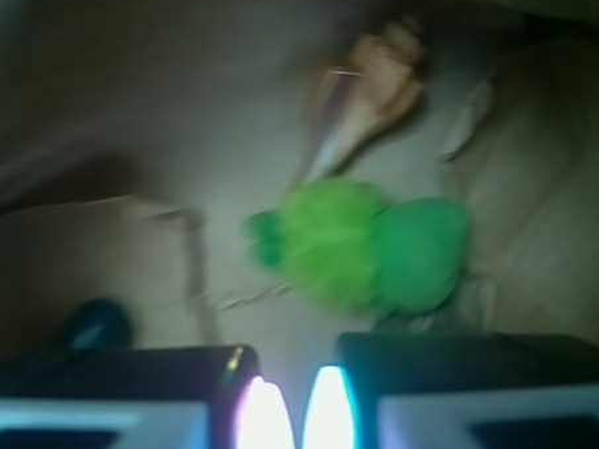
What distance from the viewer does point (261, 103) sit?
16.4cm

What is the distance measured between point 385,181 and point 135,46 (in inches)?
3.87

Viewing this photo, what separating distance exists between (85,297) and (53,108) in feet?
0.250

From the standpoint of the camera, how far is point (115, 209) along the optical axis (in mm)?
171

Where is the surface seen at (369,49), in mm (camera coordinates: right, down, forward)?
(22, -56, 138)

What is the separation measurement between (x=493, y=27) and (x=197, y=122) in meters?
0.112

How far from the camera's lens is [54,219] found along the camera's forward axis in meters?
0.174

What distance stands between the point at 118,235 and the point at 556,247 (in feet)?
0.537

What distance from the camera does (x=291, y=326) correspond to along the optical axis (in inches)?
6.59

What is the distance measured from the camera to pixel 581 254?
152 mm

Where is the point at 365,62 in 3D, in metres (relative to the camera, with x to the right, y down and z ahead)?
(0.021, -0.052, 0.139)

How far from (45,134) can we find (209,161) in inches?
2.53

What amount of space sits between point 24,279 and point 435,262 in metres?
0.165

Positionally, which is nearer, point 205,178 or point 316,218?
point 316,218

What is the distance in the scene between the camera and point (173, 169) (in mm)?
170

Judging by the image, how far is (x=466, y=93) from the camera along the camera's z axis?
155mm

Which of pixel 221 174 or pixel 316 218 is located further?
pixel 221 174

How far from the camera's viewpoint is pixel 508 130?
153mm

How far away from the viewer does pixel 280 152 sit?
6.50 inches

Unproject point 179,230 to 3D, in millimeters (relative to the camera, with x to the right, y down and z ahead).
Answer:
(-47, 2, 169)
